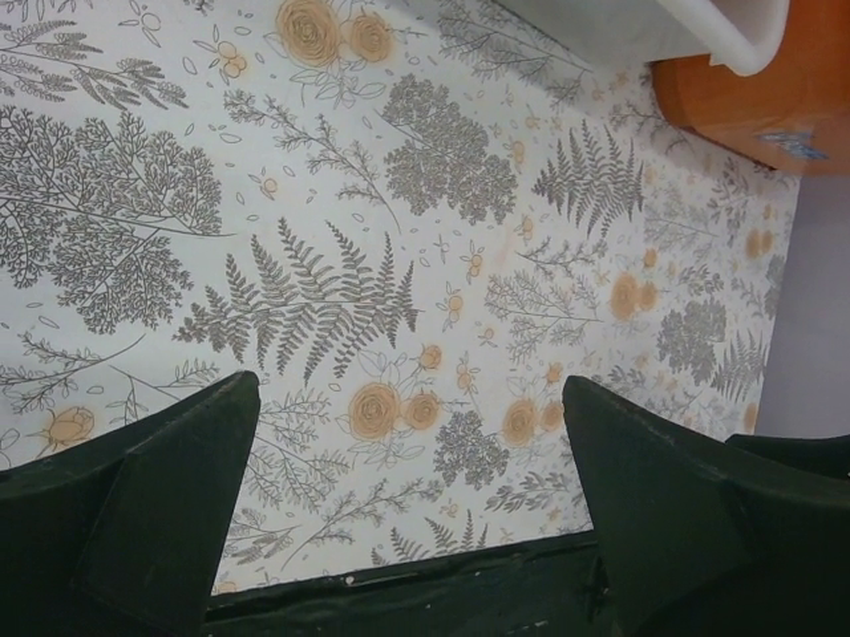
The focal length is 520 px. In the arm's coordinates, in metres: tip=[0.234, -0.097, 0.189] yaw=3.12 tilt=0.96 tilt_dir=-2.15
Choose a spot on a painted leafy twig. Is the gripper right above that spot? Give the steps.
Painted leafy twig: at (444, 162)
Where the gripper would land: (222, 326)
Offset right in the picture ≈ 0.153 m
Offset up in the picture ≈ 0.106 m
Picture right, in the arm's axes = (cos(yaw), sin(yaw)) = (cos(3.12), sin(3.12)) = (-1.000, 0.022)
Picture up, in the arm's axes = (-sin(yaw), cos(yaw)) = (-0.022, -1.000)
Move = offset right × picture right + offset up × picture up = 0.153 × (-1.000, 0.022) + 0.106 × (-0.022, -1.000) = (-0.155, -0.103) m
New position = tip + move = (0.234, -0.097) + (-0.155, -0.103) = (0.079, -0.200) m
Length of the move = √((-0.155)² + (-0.103)²) = 0.186 m
Lined up (within 0.02 m)? 0.186 ≥ 0.02, so no
